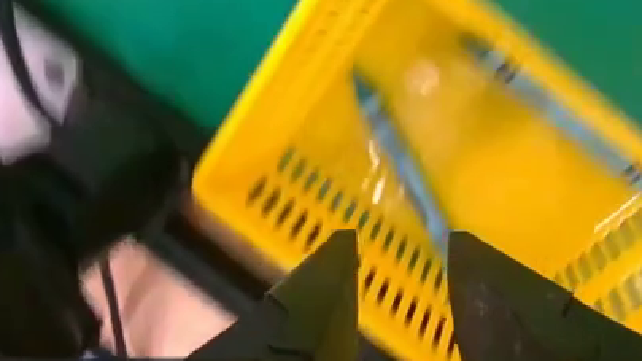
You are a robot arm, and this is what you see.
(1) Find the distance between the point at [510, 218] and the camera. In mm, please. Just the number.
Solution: 217
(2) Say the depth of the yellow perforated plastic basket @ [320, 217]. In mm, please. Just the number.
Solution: 216
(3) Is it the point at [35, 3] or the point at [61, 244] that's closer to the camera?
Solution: point at [61, 244]
